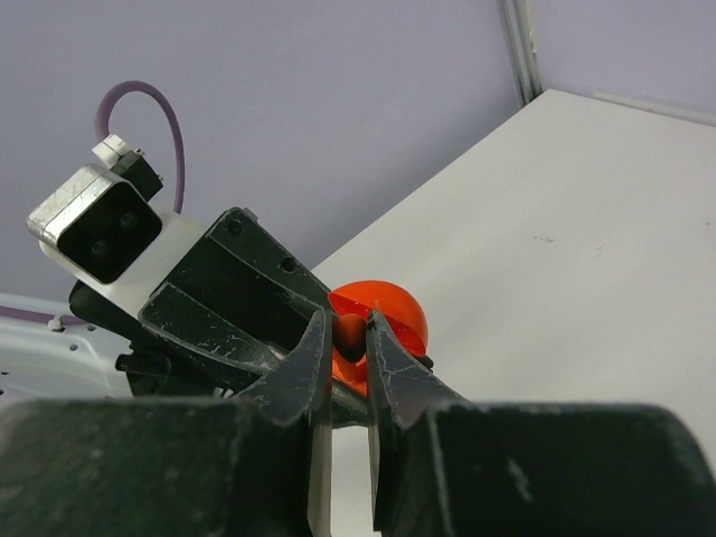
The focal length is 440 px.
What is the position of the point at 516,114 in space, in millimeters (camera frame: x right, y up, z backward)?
(291, 285, -796)

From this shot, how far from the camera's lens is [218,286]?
0.708ft

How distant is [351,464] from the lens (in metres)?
0.51

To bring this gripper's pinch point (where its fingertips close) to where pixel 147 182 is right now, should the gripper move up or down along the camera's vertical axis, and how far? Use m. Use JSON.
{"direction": "up", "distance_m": 0.059}

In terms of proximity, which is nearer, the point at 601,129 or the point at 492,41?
the point at 601,129

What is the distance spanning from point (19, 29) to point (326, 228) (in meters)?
0.50

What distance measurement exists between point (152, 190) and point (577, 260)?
500 millimetres

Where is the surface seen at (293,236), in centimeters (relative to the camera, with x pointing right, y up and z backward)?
(-11.6, 6.1, -79.4)

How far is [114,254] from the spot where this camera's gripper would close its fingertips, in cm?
12.6

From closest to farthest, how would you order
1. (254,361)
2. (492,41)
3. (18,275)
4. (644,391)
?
(254,361) → (644,391) → (18,275) → (492,41)

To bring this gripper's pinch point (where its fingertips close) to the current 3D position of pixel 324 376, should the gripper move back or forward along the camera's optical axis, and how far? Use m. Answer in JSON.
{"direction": "back", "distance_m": 0.060}

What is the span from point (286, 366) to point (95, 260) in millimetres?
146

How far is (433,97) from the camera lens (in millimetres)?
770

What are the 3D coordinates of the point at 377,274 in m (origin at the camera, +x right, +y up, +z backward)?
(0.031, -0.007, -0.690)

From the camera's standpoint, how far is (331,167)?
0.76m

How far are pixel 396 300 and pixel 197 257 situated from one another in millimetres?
108

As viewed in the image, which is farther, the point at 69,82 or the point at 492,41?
the point at 492,41

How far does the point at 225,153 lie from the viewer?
0.67 m

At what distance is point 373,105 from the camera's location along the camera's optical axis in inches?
28.76

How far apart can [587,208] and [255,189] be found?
1.639ft

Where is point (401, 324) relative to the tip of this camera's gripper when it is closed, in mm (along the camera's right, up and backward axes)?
(17, -3, -6)

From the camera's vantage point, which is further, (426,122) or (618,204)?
(426,122)

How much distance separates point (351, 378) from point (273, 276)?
0.07 metres

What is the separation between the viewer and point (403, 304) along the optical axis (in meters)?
0.16

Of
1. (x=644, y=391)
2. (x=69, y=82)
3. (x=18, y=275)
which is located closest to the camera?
(x=644, y=391)

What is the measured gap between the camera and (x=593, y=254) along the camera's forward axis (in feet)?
1.77

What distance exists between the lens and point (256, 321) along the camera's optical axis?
22.2 centimetres
